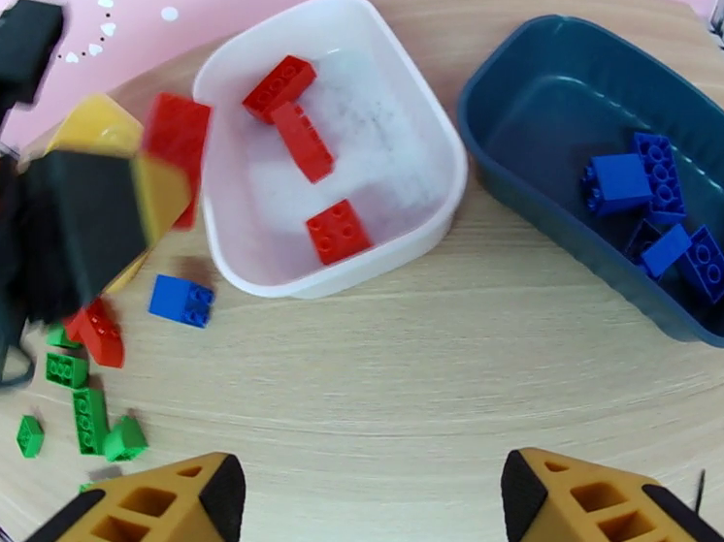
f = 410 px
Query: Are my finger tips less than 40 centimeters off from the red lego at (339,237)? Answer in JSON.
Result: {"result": true}
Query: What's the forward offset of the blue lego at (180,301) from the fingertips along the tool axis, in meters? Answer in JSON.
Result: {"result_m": 0.182}
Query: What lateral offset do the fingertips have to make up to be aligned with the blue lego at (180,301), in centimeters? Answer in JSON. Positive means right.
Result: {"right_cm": -14.0}
